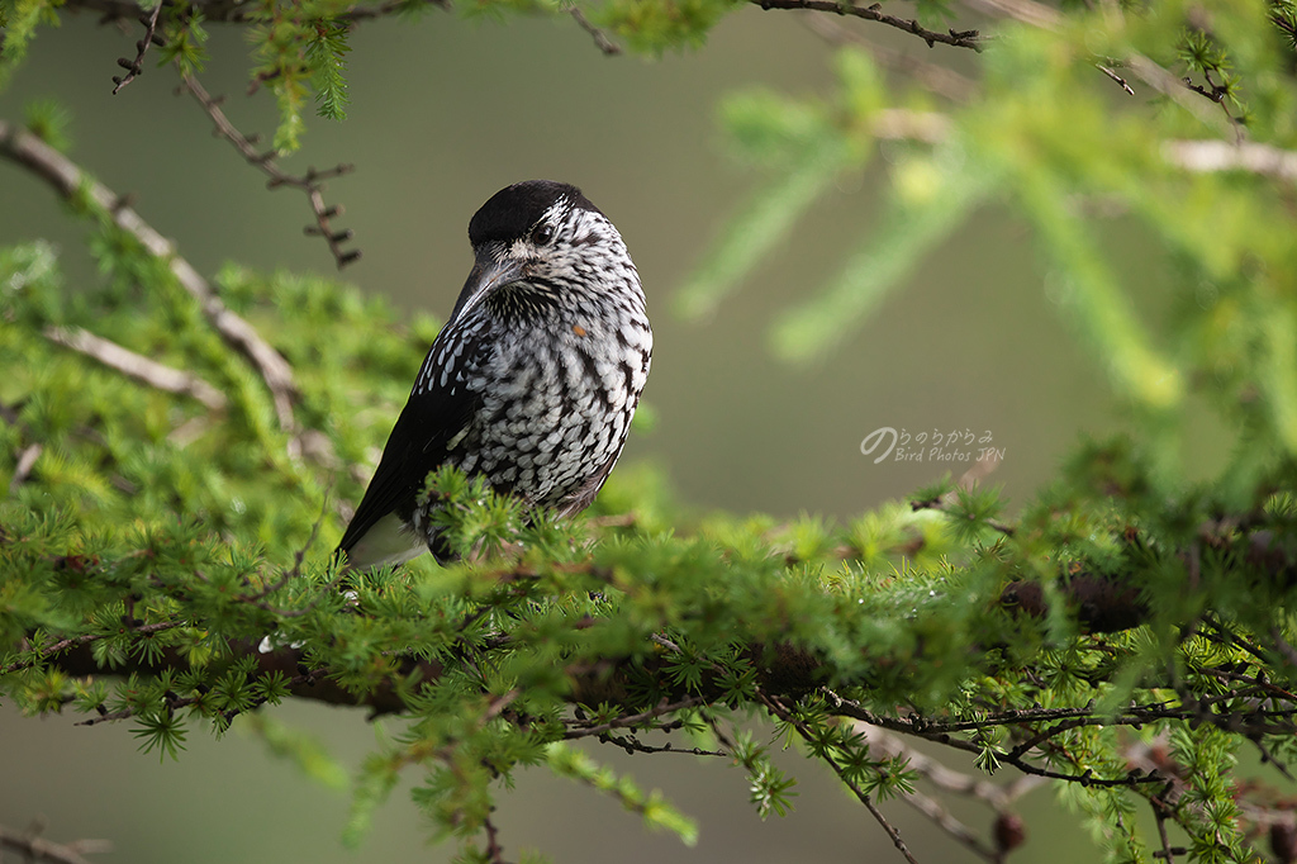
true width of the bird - 8.9 centimeters
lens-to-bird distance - 48.1 centimeters
